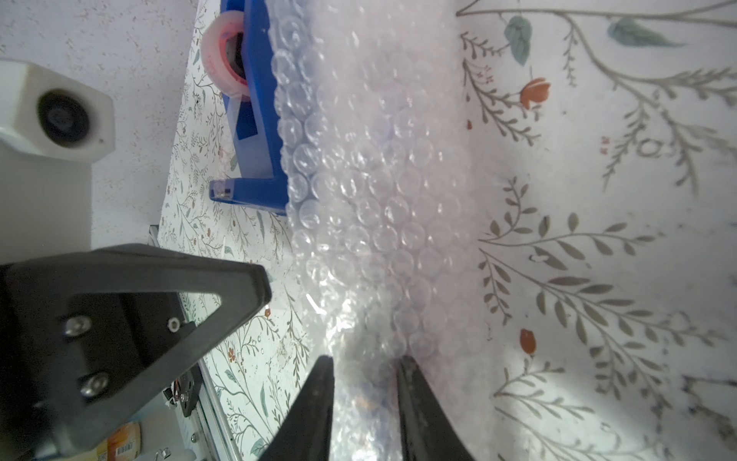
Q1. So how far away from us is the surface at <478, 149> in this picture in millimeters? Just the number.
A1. 130

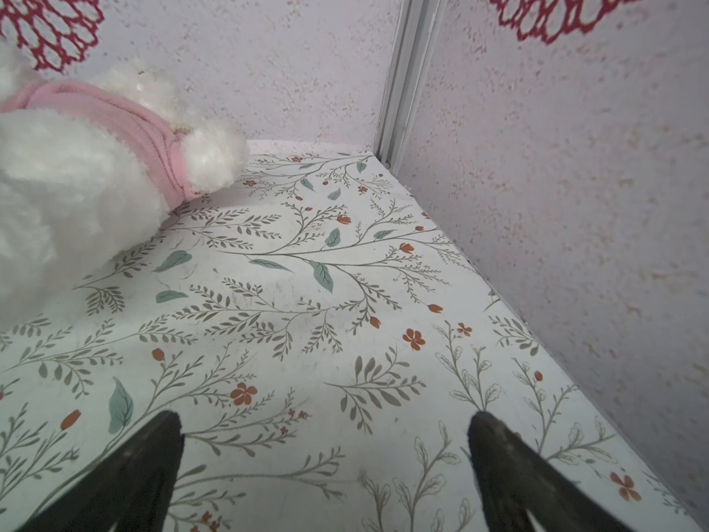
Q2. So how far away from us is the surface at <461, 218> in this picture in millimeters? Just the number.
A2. 407

